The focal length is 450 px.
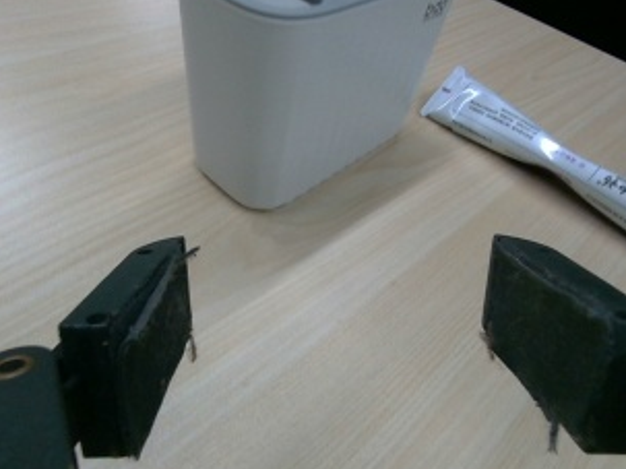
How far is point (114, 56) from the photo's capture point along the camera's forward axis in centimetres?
33.2

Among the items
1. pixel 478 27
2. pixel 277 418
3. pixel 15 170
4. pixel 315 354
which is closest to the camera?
pixel 277 418

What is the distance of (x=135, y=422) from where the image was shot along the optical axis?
0.232 feet

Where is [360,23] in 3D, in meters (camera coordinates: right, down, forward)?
(0.020, -0.090, 0.191)

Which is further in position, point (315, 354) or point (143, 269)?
point (315, 354)

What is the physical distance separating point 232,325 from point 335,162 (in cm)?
11.4

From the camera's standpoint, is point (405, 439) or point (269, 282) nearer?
point (405, 439)

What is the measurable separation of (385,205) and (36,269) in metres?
0.187

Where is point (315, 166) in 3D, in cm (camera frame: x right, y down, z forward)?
(0.1, -3.8, 24.7)

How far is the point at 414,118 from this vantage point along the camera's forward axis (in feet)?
1.112

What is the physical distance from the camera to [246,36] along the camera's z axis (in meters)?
0.172

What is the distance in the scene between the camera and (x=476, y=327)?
0.223 m

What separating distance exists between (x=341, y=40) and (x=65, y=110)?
0.639ft

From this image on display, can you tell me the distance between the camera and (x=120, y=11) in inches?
14.96

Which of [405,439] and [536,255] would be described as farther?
[405,439]

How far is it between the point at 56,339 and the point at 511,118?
29.8 centimetres

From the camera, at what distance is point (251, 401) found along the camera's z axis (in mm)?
182

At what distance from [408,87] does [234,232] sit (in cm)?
13.7

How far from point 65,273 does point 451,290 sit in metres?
0.191

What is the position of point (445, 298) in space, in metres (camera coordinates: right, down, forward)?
(0.068, 0.033, 0.232)

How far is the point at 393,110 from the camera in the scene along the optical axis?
0.911 feet

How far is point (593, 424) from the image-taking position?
0.071m

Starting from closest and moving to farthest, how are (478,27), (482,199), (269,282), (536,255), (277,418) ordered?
(536,255) → (277,418) → (269,282) → (482,199) → (478,27)
